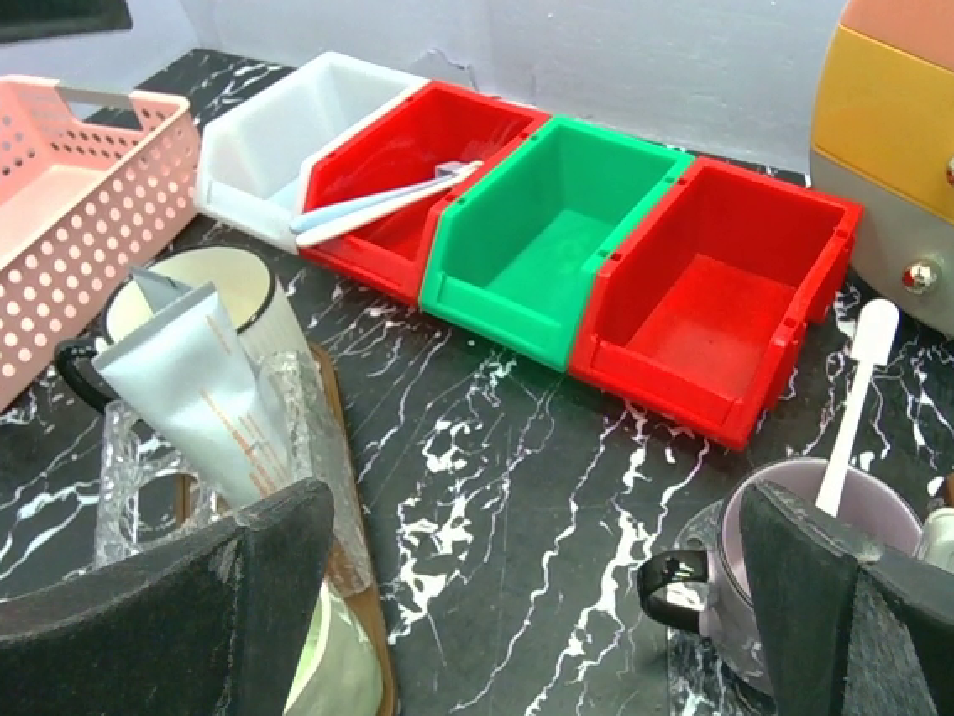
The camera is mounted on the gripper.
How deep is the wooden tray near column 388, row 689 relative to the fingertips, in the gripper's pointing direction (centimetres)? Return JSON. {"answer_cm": 3.6}
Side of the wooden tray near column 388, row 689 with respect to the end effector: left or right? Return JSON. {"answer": "left"}
